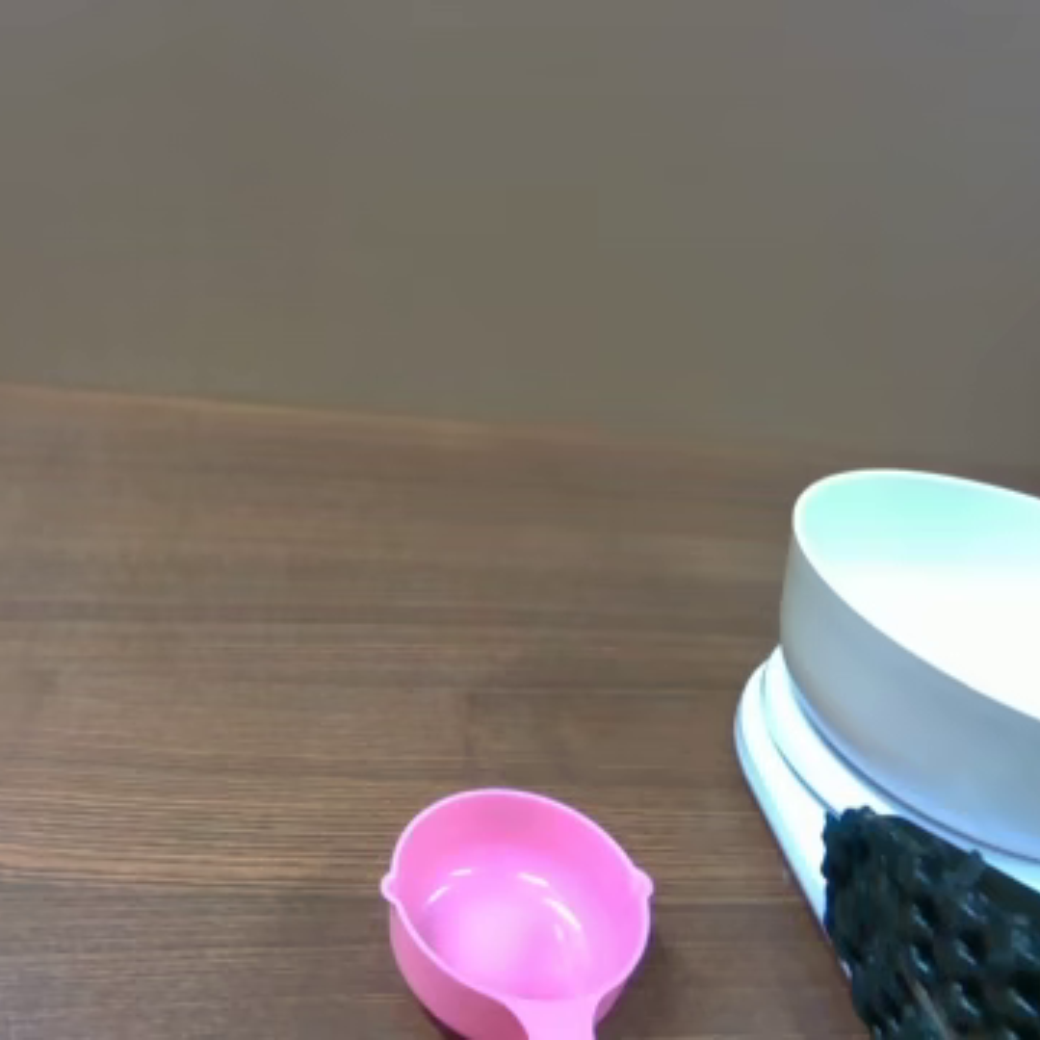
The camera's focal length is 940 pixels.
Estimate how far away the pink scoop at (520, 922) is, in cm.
26.5
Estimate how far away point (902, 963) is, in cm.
8.6
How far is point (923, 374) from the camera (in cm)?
64.4
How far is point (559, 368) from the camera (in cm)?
61.9
